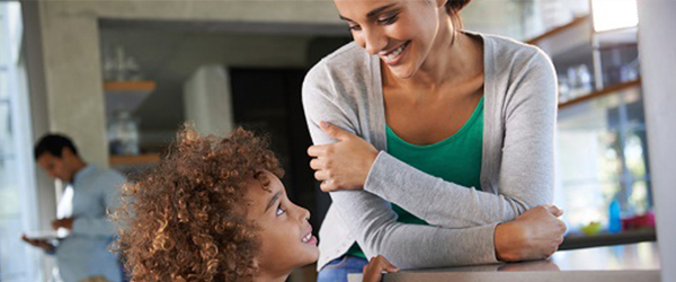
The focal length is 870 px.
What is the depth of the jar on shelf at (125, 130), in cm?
478.1
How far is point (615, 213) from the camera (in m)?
4.090
